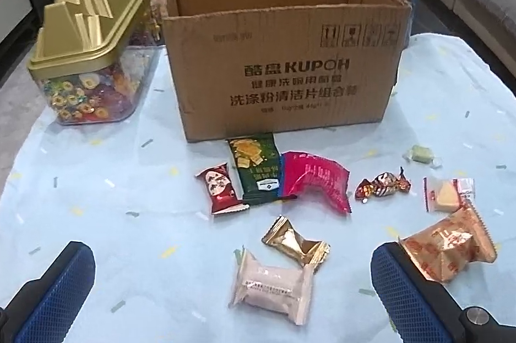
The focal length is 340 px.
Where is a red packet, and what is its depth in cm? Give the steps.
Pixel: (219, 189)
Edge pixels: (212, 167), (231, 212)
Span in the image = √((231 - 212)² + (212 - 167)²) = 49 px
Real span ≈ 4.8 cm
Distance from the camera = focal length × real span / span in the image = 340 × 4.8 / 49 = 33.3 cm
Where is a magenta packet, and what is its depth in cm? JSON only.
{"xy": [317, 180], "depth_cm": 29.5}
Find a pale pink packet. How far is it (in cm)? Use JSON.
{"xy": [273, 287], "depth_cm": 23.7}
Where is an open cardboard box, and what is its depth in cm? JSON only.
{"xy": [287, 61], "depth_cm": 30.5}
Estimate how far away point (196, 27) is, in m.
0.27
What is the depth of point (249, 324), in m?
0.24
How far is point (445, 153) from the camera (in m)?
0.34
